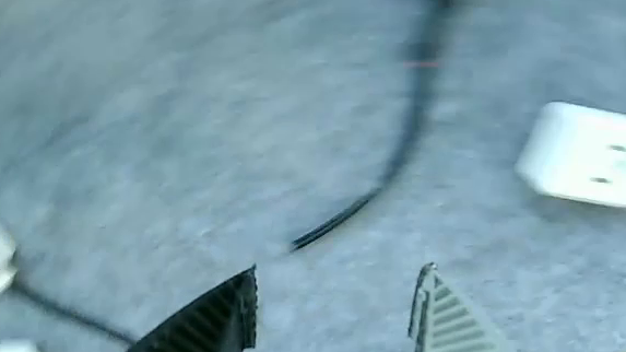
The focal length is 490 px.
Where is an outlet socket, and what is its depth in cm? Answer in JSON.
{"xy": [581, 151], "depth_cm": 18.4}
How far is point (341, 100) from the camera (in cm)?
19.1
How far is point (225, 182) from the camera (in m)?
0.208
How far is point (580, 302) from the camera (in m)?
0.217
